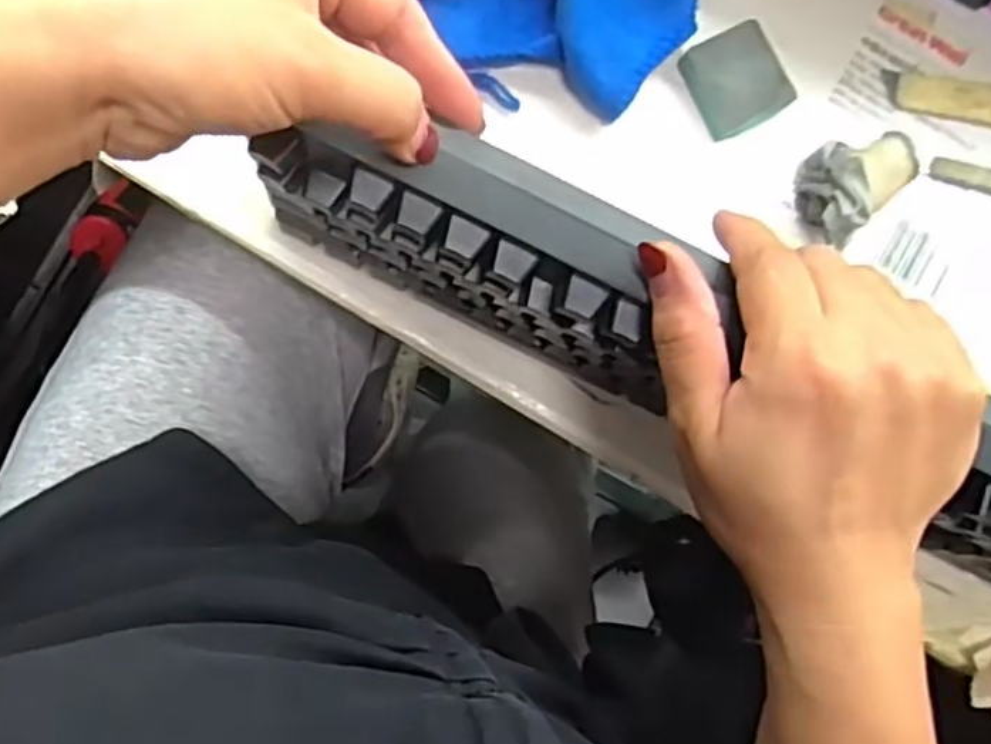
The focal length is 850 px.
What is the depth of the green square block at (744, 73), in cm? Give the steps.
Endpoints: (714, 35), (758, 124)
Physical span ≈ 5.0 cm
Span in pixels = √((758 - 714)² + (124 - 35)²) = 99 px
Distance from the camera = focal length × physical span / span in pixels = 850 × 5.0 / 99 = 42.9 cm
